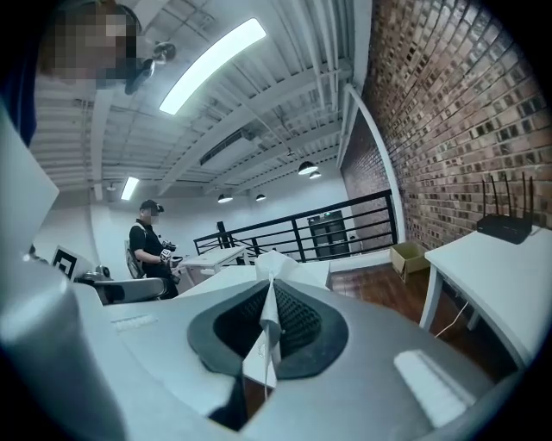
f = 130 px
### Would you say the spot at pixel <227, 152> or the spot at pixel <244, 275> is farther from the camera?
The spot at pixel <227, 152>

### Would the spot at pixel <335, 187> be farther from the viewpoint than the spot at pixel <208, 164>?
Yes

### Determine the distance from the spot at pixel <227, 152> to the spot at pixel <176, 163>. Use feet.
4.2 ft

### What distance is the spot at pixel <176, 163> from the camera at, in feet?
7.9 ft

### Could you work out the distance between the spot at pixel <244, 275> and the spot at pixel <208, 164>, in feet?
8.9 ft

